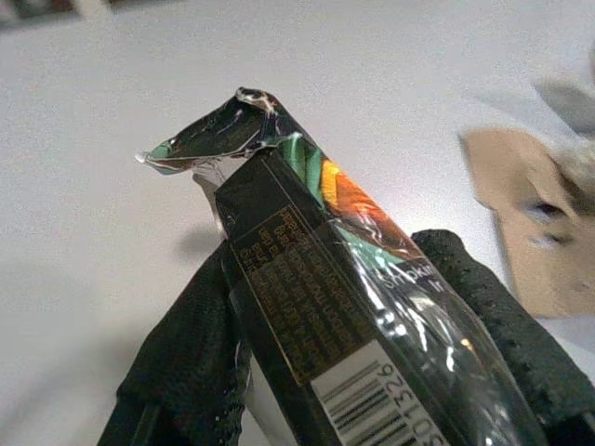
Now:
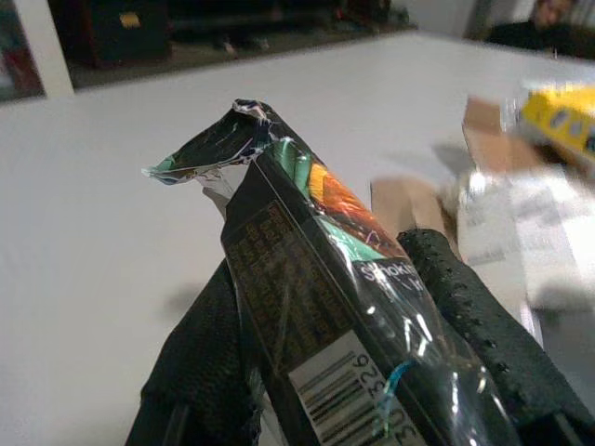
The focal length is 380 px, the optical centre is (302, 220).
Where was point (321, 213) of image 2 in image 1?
moved
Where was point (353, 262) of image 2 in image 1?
moved
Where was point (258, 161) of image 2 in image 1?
on the gripper
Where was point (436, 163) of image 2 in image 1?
[545, 110]
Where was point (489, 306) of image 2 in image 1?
on the gripper
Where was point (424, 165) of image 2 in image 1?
[529, 113]
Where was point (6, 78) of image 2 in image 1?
out of view
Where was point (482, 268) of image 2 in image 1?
out of view
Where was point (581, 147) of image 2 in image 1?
out of view
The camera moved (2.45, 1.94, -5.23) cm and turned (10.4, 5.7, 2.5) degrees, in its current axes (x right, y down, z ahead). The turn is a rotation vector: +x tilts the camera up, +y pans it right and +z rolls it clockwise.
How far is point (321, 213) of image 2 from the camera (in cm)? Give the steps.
Match in image 1: it moved, so can't triangulate
Depth ~ 6.2 cm
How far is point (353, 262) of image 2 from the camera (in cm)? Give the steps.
Match in image 1: it moved, so can't triangulate
Depth ~ 5.8 cm
